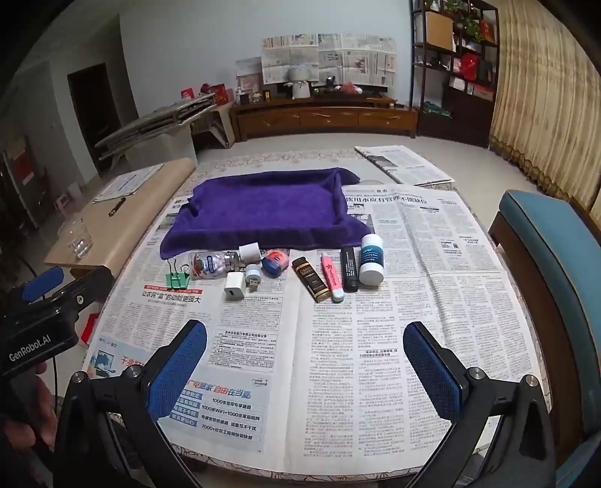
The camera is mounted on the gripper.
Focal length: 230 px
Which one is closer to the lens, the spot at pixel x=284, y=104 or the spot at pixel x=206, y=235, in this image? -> The spot at pixel x=206, y=235 is the nearer one.
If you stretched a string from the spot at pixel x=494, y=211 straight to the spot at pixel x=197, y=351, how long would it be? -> Somewhere around 1.712 m.
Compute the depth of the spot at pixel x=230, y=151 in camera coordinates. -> It's 1.935 m away.
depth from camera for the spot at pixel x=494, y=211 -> Somewhere near 1.141 m.
